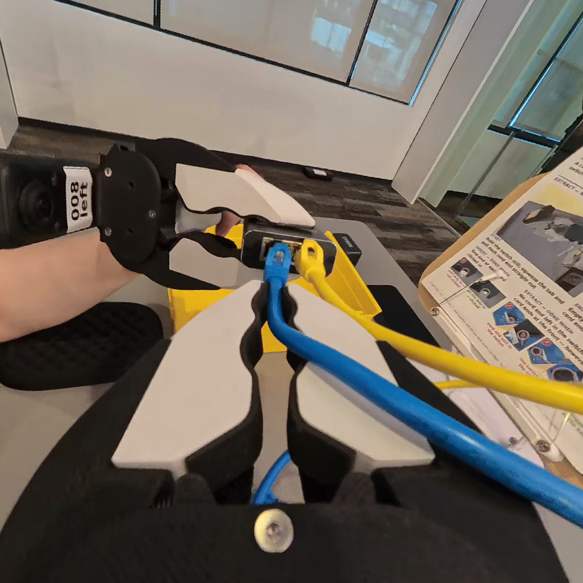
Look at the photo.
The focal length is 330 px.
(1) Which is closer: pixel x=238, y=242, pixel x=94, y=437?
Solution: Pixel x=94, y=437 is closer to the camera.
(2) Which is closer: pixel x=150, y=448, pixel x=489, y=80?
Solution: Pixel x=150, y=448 is closer to the camera.
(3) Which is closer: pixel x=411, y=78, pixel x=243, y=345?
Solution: Pixel x=243, y=345 is closer to the camera.
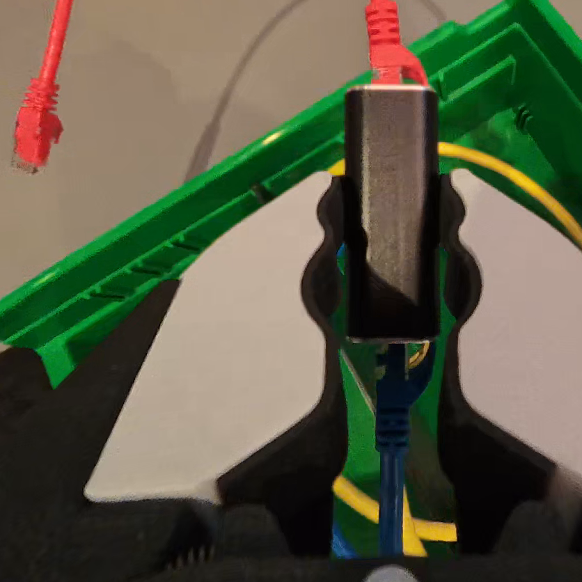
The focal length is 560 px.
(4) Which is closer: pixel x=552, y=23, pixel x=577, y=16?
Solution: Pixel x=552, y=23 is closer to the camera.
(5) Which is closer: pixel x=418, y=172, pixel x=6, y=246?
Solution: Pixel x=418, y=172 is closer to the camera.
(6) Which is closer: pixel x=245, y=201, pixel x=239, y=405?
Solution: Pixel x=239, y=405 is closer to the camera.
